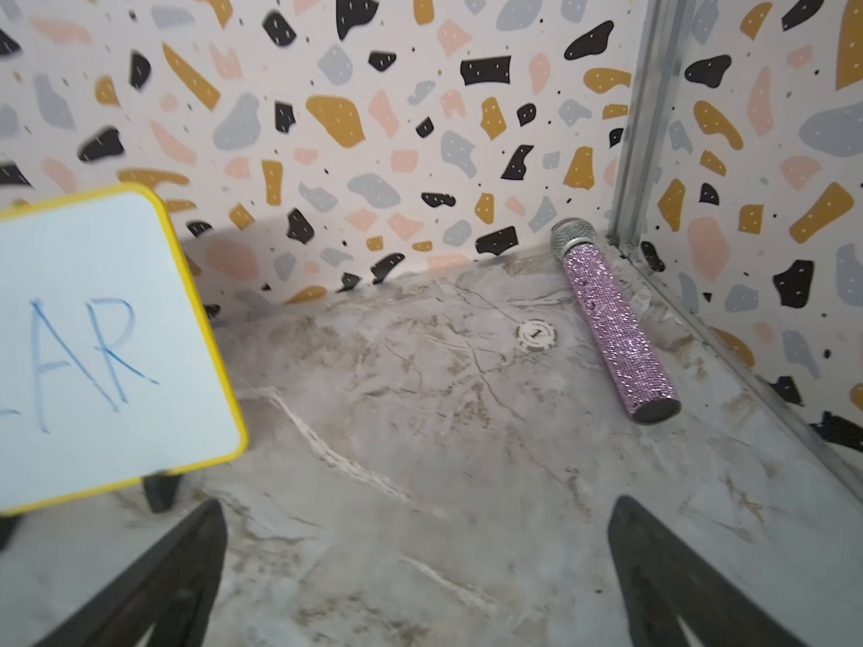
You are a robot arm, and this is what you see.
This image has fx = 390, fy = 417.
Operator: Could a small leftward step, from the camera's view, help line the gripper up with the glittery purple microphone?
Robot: No.
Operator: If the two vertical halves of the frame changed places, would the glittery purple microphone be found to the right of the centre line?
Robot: No.
